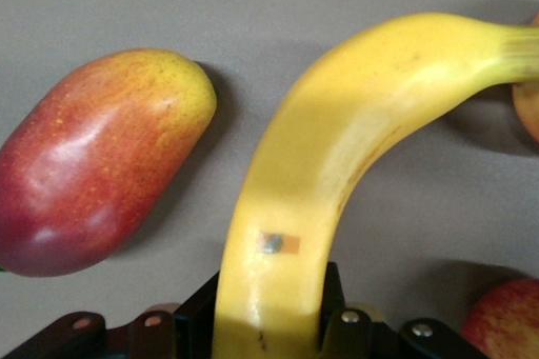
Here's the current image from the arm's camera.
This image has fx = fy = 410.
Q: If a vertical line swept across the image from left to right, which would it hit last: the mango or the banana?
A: the banana
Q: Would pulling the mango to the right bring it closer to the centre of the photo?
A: yes
